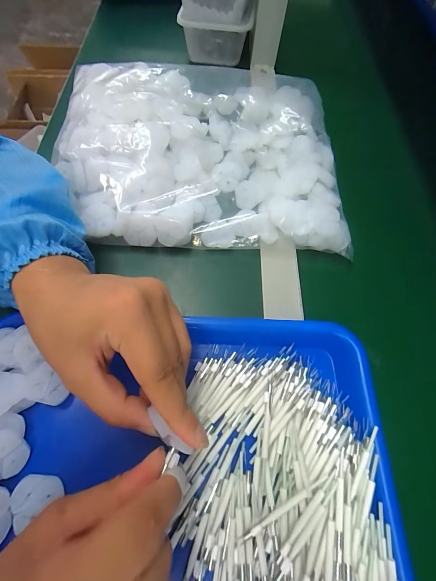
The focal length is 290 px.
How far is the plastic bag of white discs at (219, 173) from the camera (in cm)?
35.9
